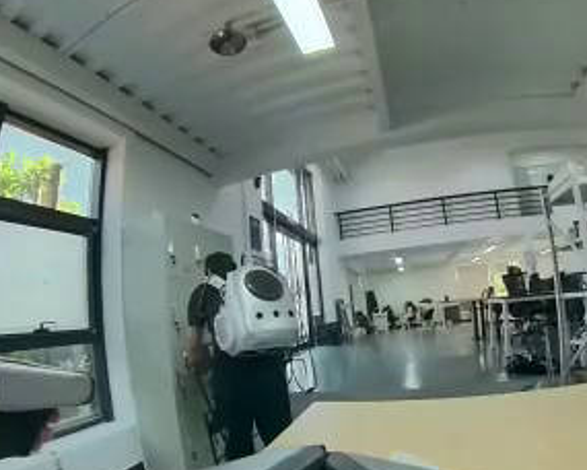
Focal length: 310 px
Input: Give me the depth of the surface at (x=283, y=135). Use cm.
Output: It's about 305 cm away.
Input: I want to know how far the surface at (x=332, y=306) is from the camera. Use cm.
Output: It's roughly 456 cm from the lens.
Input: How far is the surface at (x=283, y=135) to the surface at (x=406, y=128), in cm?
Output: Straight line: 115 cm.
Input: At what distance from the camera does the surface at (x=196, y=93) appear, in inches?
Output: I'd say 95 in.
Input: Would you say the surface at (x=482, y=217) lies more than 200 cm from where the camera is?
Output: yes
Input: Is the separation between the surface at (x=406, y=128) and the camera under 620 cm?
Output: yes
